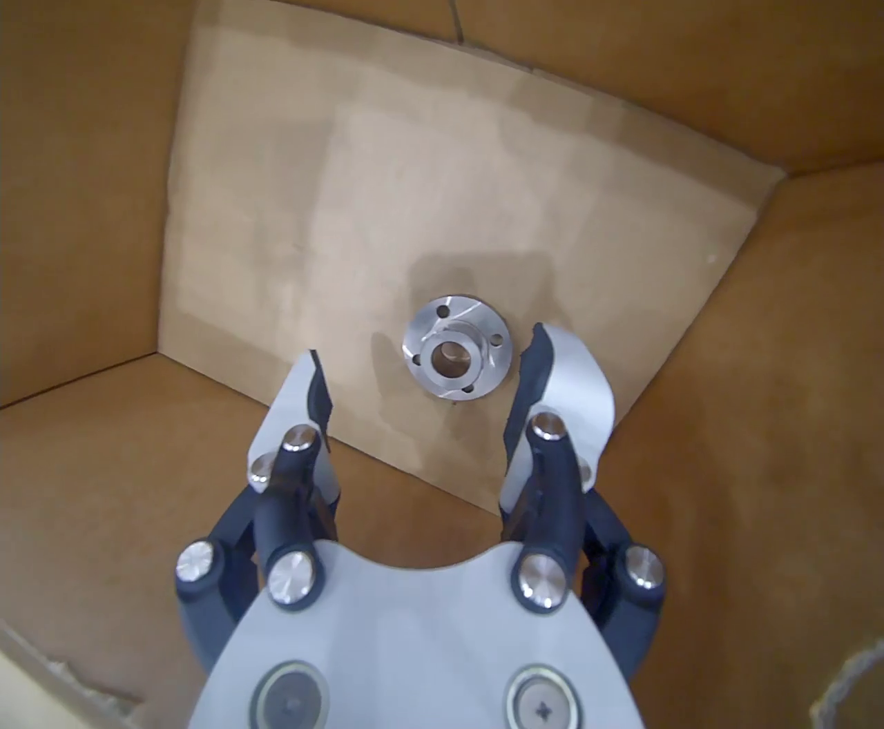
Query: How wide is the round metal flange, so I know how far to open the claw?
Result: 55 mm.
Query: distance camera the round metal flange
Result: 171 mm.
